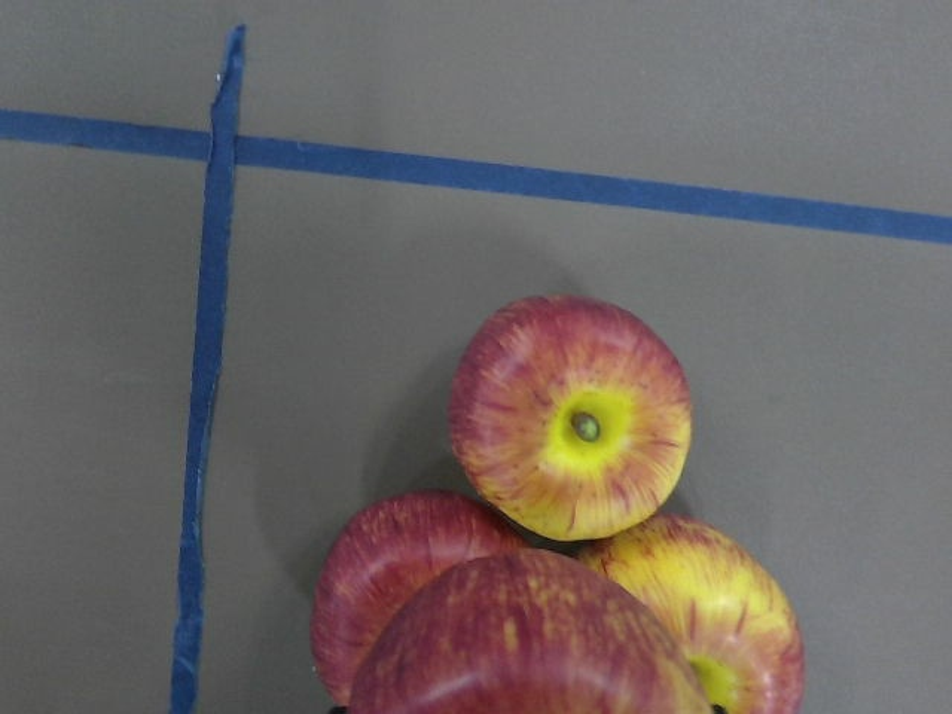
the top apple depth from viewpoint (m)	0.186
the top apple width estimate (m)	0.064
